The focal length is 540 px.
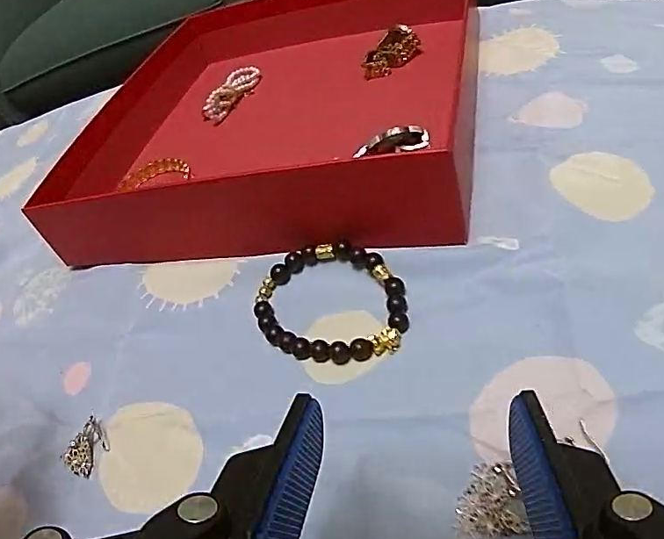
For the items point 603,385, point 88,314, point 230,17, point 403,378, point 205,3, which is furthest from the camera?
point 205,3

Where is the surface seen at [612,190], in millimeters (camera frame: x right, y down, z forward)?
(121, -35, 211)

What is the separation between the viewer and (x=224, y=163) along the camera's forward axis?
1.062ft

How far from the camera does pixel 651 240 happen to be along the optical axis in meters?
0.19

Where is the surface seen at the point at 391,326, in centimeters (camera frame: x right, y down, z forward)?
(2.2, 2.2, 20.1)

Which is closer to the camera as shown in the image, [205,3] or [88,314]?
[88,314]

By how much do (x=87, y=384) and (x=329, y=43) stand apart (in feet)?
0.99

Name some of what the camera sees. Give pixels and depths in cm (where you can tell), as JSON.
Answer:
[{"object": "red box", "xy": [246, 221], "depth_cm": 23.7}, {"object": "dark beaded bracelet", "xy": [316, 351]}]

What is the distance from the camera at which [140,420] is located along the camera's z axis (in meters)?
0.21

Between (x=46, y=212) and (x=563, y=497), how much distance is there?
28.0cm

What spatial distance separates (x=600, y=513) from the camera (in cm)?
7.1

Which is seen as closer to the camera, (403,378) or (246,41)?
(403,378)

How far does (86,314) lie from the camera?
0.889 feet

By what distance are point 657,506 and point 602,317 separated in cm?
11.8

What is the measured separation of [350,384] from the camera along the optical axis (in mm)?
192

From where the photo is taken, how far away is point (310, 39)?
0.41 m

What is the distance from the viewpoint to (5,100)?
1.19 m

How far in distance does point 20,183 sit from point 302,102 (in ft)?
0.93
